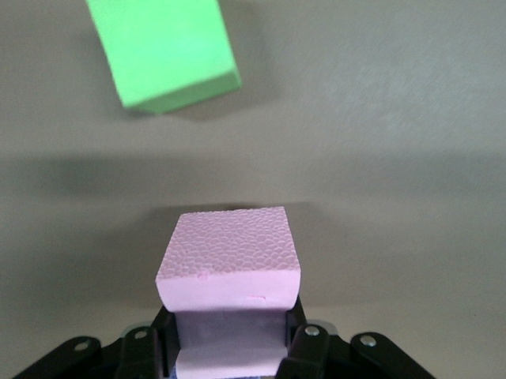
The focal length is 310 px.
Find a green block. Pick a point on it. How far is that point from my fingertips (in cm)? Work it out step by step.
Where the fingertips would meet: at (234, 302), depth: about 16.4 cm
Green block: at (169, 54), depth: about 14.6 cm
Forward = object depth - fingertip depth = 14.6 - 16.4 = -1.8 cm
Right of the fingertips: about -3.0 cm
Down from the fingertips: about -12.5 cm
Total distance = sqrt(forward^2 + right^2 + down^2) = sqrt((-1.8)^2 + (-3.0)^2 + (-12.5)^2) = 13.0 cm
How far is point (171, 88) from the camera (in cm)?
14.9
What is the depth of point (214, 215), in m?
0.17
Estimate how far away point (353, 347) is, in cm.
10.5
